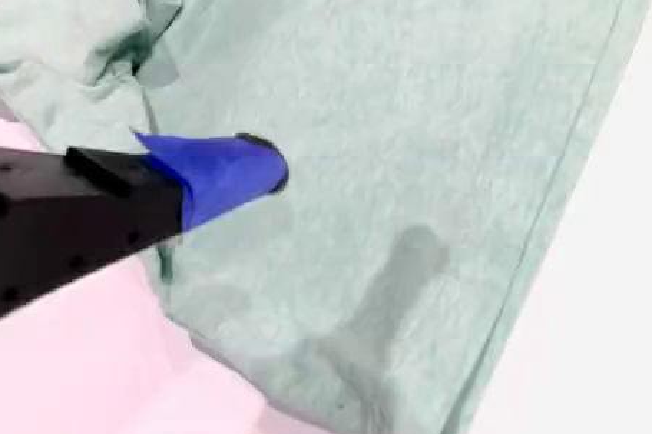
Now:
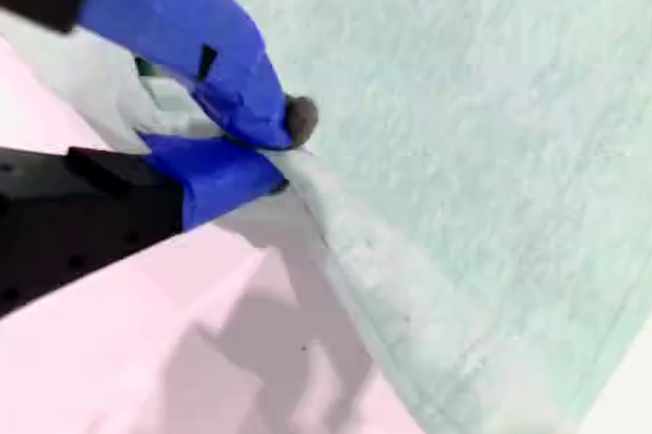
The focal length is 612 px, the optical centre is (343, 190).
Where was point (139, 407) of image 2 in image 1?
[149, 433]
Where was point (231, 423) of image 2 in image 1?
[236, 431]
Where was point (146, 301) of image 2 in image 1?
[151, 338]
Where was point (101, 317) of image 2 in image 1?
[108, 359]
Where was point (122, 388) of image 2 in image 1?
[131, 420]
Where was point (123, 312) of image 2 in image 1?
[130, 352]
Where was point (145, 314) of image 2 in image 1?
[151, 350]
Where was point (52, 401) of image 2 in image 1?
out of view
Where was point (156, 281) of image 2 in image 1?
[160, 319]
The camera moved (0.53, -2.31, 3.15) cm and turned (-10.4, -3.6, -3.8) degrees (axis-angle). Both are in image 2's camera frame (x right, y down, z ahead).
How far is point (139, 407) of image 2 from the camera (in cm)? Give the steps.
Same point in image 1: (149, 433)
Lens distortion: too large to triangulate
Estimated depth ≈ 16.6 cm
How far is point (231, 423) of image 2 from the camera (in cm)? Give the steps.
Same point in image 1: (236, 431)
Lens distortion: too large to triangulate
Estimated depth ≈ 15.0 cm
